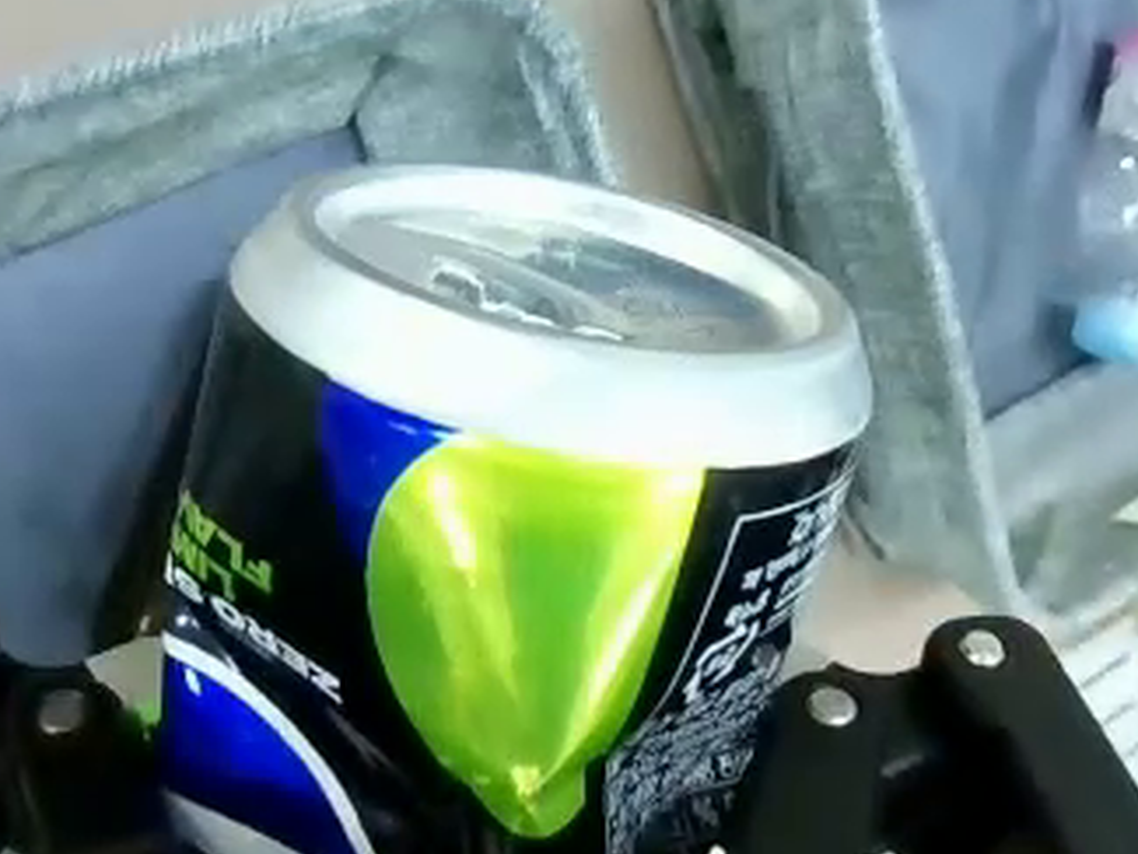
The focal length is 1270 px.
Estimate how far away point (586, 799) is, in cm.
9.1
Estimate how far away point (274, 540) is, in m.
0.095
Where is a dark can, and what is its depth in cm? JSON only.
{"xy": [519, 470], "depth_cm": 8.8}
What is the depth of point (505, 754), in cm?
8.9
